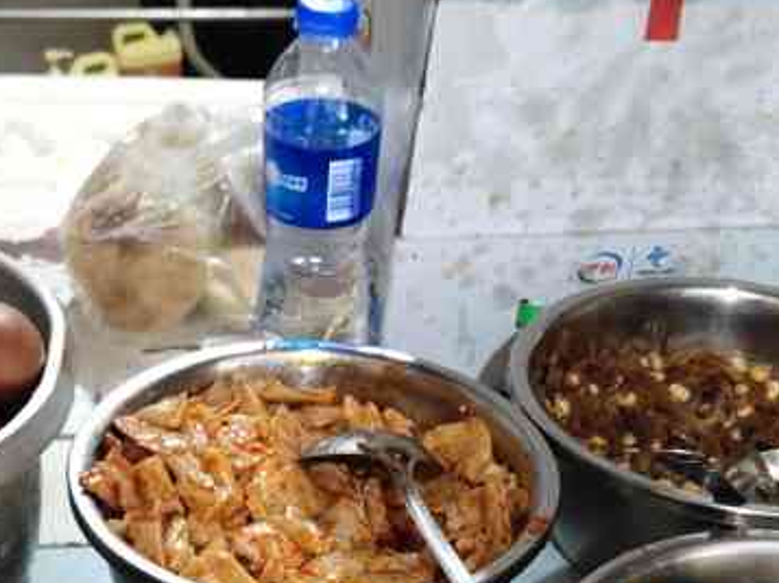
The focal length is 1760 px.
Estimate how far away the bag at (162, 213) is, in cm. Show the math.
Opposite edges: (167, 108), (167, 346)
Actual size ≈ 14.4 cm
Apparent size = 346 − 108 = 238 px
Distance from the camera = focal length × actual size / apparent size = 1760 × 14.4 / 238 = 106.5 cm
